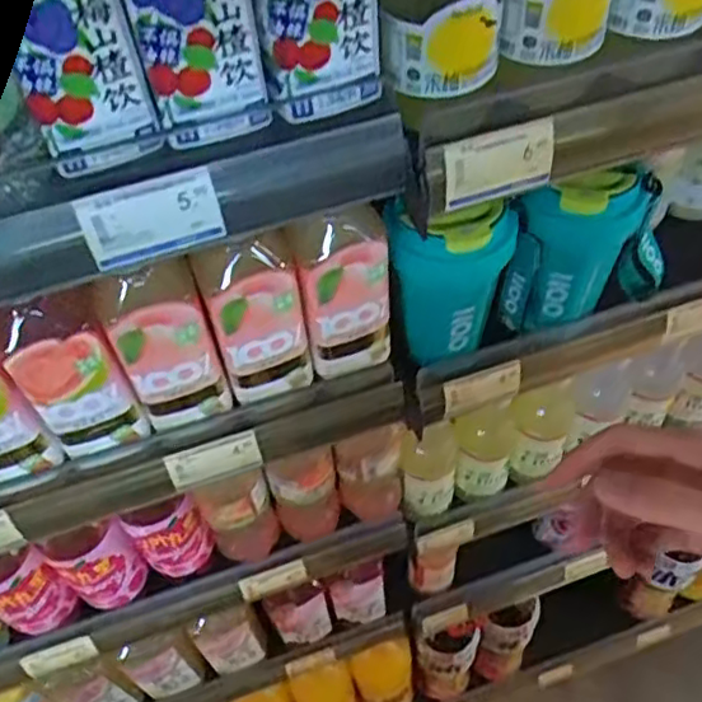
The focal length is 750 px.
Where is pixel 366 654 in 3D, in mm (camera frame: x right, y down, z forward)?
(22, 425, 1043)

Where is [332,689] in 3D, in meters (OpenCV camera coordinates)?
(-0.028, 0.524, 1.151)

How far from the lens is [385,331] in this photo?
532 millimetres

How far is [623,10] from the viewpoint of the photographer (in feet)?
1.33

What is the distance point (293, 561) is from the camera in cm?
73.0

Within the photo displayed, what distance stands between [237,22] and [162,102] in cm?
5.1

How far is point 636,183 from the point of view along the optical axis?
49.2 cm

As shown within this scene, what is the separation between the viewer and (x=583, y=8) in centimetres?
37.6

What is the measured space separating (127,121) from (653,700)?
1.34m

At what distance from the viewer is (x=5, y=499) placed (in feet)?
1.68

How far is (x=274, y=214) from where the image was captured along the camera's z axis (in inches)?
15.51

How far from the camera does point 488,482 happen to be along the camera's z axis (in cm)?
78.4

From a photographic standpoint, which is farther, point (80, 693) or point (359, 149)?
point (80, 693)

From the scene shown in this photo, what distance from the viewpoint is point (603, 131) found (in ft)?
1.43

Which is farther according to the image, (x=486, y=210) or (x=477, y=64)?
(x=486, y=210)

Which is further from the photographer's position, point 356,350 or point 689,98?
point 356,350

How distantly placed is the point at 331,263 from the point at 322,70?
0.13 metres

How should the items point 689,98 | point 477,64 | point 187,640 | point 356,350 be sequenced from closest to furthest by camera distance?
point 477,64
point 689,98
point 356,350
point 187,640

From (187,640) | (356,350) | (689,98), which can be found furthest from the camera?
(187,640)

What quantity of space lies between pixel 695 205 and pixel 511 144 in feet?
1.08

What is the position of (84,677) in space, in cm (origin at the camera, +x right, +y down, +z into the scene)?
(-29.2, 35.8, 81.8)

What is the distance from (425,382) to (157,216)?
0.29m

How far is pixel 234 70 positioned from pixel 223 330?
0.563 feet
